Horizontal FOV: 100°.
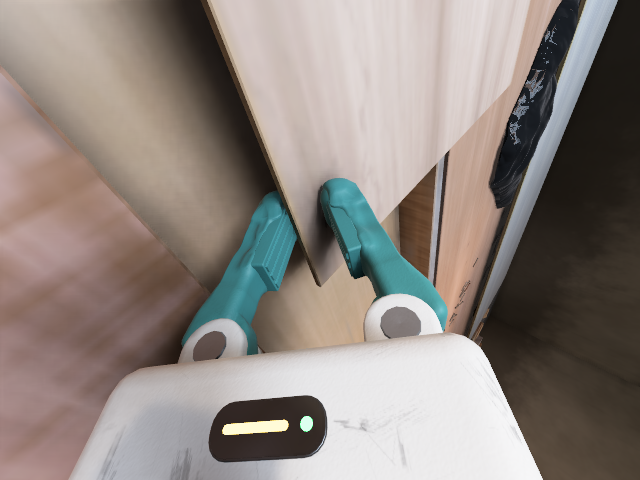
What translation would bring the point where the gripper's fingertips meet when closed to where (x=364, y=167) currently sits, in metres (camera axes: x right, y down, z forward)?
(0.026, -0.020, 0.009)

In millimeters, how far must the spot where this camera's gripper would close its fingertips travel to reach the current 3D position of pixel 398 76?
73

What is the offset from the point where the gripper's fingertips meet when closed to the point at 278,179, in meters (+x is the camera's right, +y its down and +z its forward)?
(-0.011, -0.006, -0.026)

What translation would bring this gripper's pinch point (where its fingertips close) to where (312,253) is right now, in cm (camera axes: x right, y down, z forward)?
(0.0, 2.2, 0.4)

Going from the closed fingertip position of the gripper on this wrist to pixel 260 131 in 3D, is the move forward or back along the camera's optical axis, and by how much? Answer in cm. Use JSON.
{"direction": "back", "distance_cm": 3.8}

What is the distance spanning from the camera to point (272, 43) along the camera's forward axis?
0.077 meters

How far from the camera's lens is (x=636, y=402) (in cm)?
237.4

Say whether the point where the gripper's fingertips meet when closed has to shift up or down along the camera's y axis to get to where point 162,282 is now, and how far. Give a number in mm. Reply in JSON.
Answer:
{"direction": "down", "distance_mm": 30}

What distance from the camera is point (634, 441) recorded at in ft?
7.265

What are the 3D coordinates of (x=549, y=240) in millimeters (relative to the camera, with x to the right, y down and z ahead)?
(1833, 4, 2135)

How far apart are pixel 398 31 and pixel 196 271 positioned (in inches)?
5.70

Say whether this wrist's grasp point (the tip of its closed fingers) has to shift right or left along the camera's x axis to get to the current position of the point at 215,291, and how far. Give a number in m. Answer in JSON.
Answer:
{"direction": "left", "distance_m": 0.030}

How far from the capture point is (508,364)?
280.1 centimetres

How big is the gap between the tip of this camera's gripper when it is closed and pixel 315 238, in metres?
0.015

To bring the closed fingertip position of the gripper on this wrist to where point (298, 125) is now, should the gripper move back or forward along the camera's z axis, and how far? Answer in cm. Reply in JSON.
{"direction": "back", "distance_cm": 2.8}

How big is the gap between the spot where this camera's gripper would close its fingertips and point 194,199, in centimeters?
5.4

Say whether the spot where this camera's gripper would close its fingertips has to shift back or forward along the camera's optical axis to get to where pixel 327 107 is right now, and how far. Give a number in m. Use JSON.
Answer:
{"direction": "back", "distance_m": 0.022}

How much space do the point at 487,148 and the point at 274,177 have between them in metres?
0.287

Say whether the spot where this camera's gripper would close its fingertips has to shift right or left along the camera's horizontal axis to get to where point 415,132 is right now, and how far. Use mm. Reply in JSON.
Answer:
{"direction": "right", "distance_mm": 59}

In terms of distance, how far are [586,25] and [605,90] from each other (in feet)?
5.442
